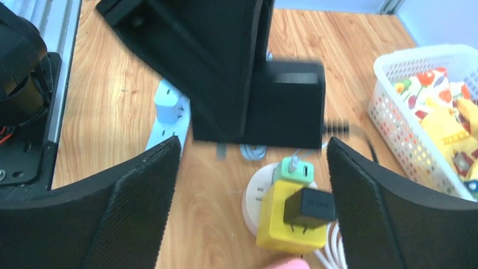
<question>Between the plug near (293, 170) and the white power strip near (171, 125), which has the larger pixel column number, counting from the image's left edge: the plug near (293, 170) or the white power strip near (171, 125)?</question>
<answer>the plug</answer>
<question>To help a person at the camera spot the plug near (293, 170), should I tell them it's left or right of the white power strip near (171, 125)?</question>
<answer>right</answer>
